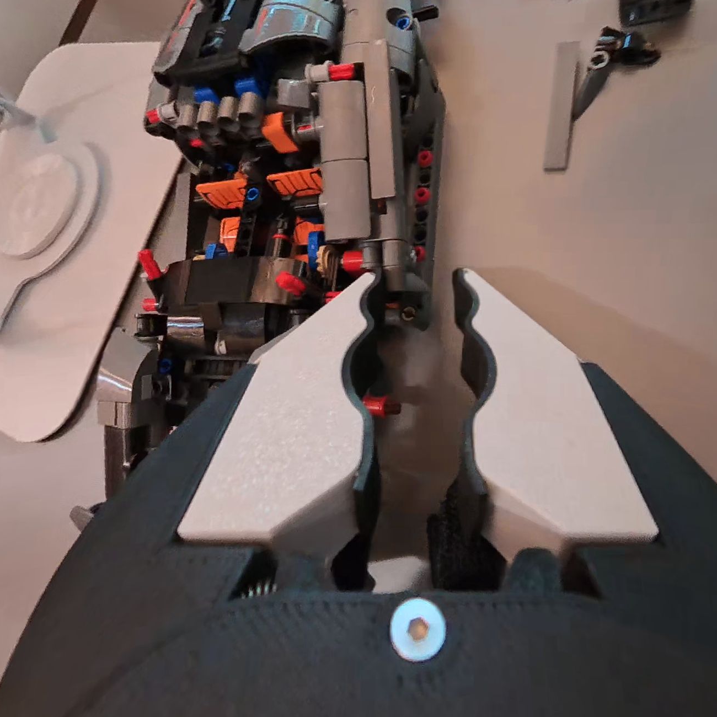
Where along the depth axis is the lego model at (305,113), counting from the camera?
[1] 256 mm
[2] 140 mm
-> [2]
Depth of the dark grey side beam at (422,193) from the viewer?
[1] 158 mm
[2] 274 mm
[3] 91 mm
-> [1]
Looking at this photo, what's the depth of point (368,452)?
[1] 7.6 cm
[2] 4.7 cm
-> [1]
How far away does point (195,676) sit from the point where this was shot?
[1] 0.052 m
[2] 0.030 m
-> [1]
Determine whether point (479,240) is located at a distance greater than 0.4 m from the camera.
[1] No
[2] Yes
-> [1]
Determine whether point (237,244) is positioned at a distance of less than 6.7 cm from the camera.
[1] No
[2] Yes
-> [1]
